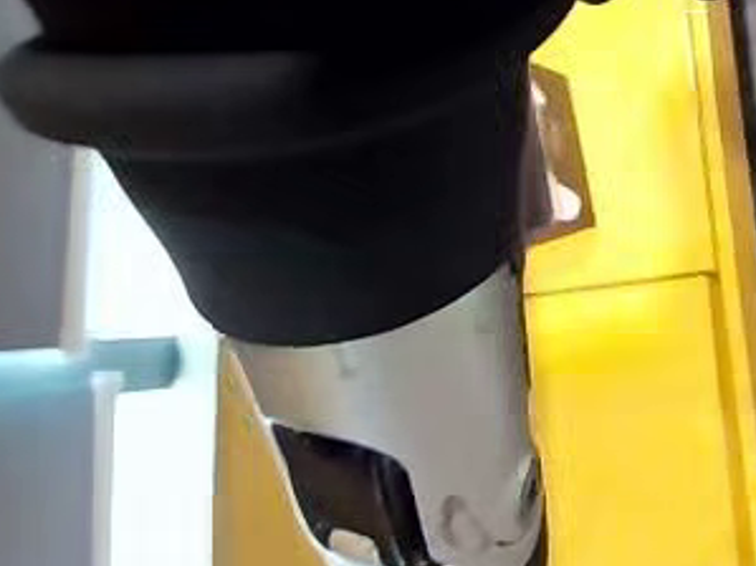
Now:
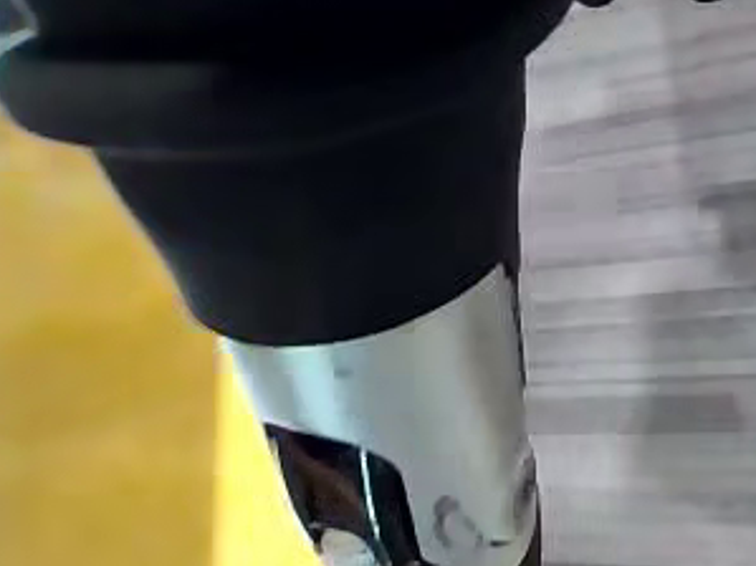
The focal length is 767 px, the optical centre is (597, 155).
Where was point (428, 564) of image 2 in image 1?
on the gripper
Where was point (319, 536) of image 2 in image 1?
on the gripper
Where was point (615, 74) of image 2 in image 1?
out of view
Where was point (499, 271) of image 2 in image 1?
on the gripper
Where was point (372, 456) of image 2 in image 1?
on the gripper
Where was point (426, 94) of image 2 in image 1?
on the gripper
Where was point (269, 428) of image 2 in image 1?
on the gripper
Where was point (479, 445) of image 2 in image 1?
on the gripper
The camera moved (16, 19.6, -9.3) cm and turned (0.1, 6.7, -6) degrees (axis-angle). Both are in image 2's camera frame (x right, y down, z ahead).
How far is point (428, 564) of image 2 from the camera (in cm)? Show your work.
Match in image 1: it moves with the camera, so can't triangulate
Depth by eye ≈ 9.4 cm
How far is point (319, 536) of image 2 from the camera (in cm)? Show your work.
Match in image 1: it moves with the camera, so can't triangulate
Depth by eye ≈ 9.2 cm
